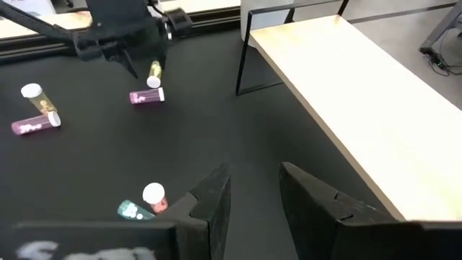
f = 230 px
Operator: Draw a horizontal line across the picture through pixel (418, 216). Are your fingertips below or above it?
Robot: above
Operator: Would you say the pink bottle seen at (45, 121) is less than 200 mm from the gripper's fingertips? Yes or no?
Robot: no
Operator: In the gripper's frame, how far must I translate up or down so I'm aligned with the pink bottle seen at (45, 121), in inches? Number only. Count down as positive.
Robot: +2.8
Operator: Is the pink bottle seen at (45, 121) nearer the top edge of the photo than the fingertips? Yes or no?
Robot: yes
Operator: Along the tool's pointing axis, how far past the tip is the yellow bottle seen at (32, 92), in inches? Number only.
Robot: 11.2
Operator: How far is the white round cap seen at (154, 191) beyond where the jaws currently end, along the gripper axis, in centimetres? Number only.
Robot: 16.1
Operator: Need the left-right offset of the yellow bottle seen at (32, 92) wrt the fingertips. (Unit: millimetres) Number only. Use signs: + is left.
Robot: +342
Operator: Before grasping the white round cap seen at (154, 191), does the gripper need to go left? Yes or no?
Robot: yes
